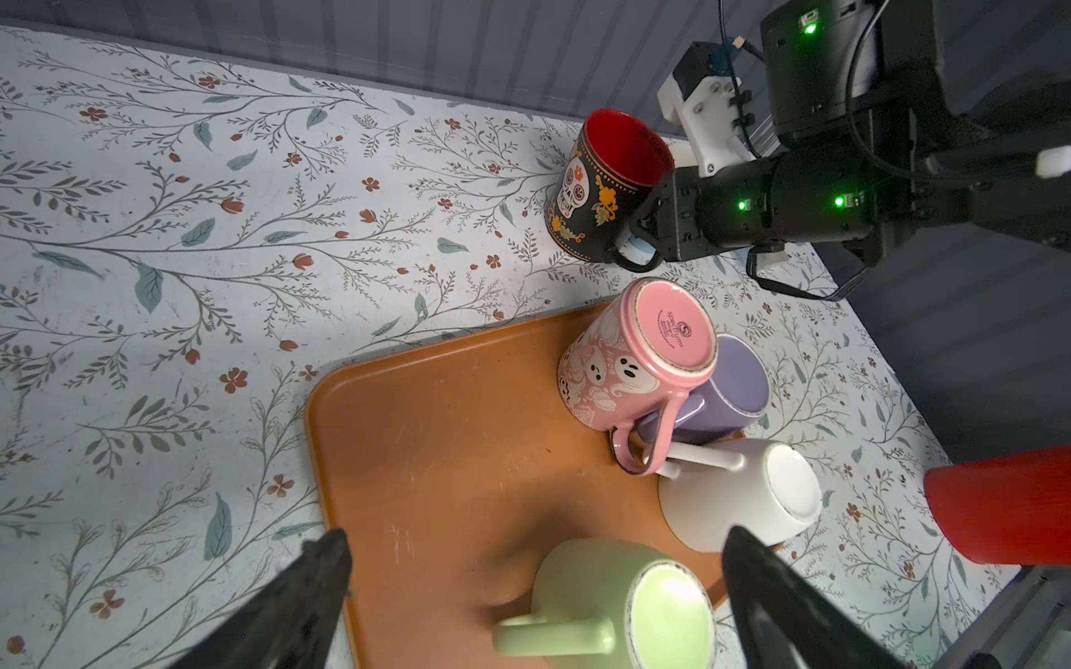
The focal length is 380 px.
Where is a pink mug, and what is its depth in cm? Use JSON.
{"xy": [641, 356], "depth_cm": 25.5}
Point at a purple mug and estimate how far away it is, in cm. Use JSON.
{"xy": [734, 396], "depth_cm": 30.9}
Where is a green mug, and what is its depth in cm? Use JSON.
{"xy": [622, 611], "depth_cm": 19.2}
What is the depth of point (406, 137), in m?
0.428
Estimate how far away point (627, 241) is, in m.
0.402
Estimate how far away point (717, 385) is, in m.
0.307
